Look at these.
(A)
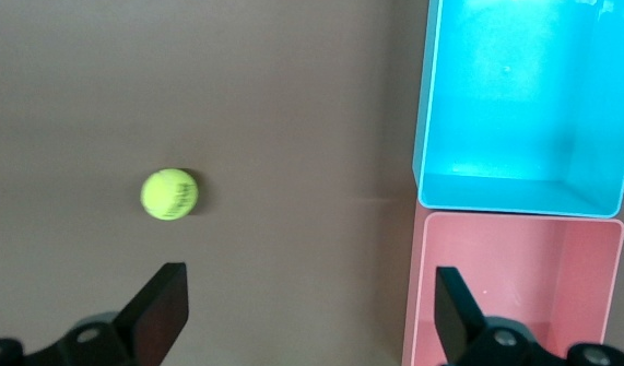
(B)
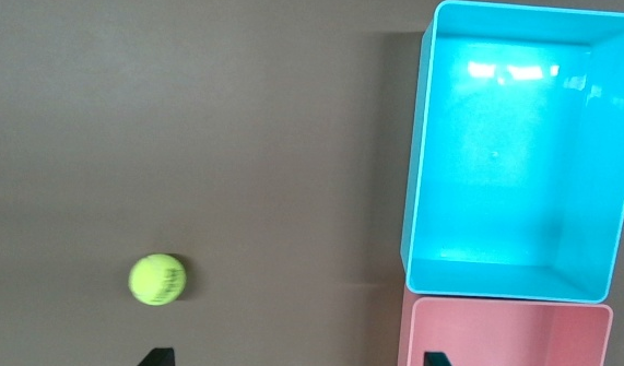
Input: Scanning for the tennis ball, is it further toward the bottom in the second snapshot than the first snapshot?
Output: Yes.
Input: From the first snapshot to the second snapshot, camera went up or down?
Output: Up.
